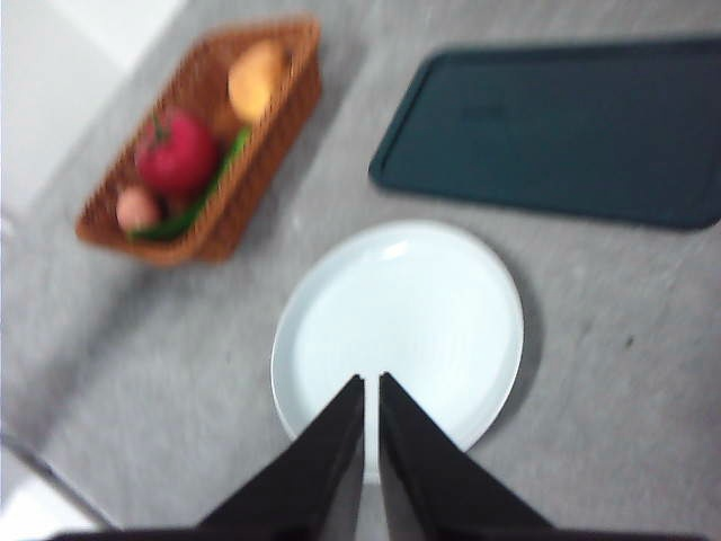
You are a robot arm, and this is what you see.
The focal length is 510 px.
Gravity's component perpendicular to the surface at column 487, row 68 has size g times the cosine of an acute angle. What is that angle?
1 degree

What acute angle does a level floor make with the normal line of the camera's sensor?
51 degrees

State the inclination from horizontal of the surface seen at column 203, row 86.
86 degrees

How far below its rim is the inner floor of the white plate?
15 mm

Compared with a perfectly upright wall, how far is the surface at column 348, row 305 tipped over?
89 degrees

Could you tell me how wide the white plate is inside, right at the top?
175 mm

